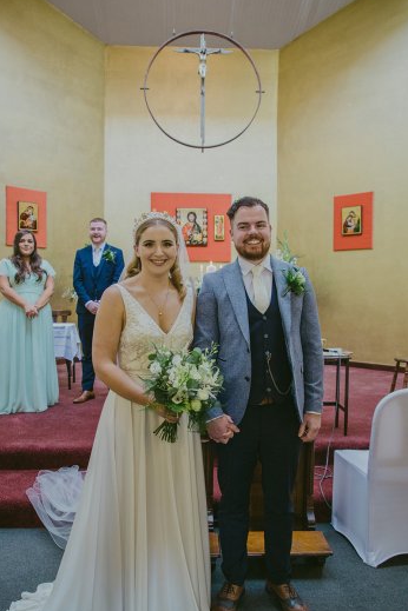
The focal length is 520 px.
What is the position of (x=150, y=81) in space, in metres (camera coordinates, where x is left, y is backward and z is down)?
(0.96, -9.37, -4.00)

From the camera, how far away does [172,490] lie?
2.22m

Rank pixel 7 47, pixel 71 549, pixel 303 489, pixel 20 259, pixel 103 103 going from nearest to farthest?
pixel 71 549 < pixel 303 489 < pixel 20 259 < pixel 7 47 < pixel 103 103

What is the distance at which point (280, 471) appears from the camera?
232 cm

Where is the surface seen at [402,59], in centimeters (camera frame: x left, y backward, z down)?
(-292, -779, -362)

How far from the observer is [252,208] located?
2.27 m

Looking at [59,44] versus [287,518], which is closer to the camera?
[287,518]

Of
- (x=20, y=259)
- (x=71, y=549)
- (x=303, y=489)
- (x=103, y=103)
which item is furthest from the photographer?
(x=103, y=103)

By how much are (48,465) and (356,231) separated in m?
6.18

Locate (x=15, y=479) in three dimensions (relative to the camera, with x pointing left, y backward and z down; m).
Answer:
(1.35, -3.68, 1.25)

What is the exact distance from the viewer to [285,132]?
368 inches

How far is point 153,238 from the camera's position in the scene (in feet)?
7.37

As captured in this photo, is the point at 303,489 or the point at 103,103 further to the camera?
the point at 103,103

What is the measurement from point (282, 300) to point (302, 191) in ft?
23.6

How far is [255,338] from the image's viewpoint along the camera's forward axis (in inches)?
89.8

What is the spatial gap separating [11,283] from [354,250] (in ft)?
17.8

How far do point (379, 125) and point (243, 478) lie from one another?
23.6 ft

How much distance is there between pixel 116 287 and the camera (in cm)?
224

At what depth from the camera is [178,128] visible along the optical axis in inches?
370

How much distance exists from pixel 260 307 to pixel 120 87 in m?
8.17

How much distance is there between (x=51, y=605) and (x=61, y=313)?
18.9ft

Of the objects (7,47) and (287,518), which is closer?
(287,518)

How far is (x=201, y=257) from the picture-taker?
30.7 ft
